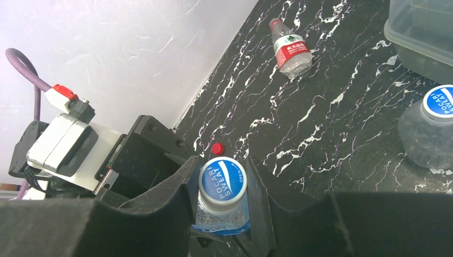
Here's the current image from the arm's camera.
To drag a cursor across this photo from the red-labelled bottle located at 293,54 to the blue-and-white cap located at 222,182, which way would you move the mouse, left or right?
left
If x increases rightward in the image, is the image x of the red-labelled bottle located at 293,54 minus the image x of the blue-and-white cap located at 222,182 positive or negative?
positive
